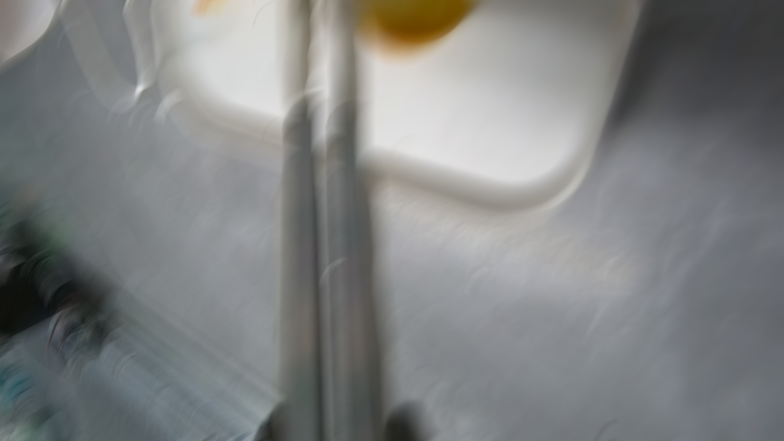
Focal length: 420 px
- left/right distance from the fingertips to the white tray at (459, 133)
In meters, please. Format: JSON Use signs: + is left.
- {"left_m": -0.051}
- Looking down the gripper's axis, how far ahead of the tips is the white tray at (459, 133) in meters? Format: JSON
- {"value_m": 0.100}
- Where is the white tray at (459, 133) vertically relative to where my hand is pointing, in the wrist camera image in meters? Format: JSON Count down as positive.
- {"down_m": -0.030}
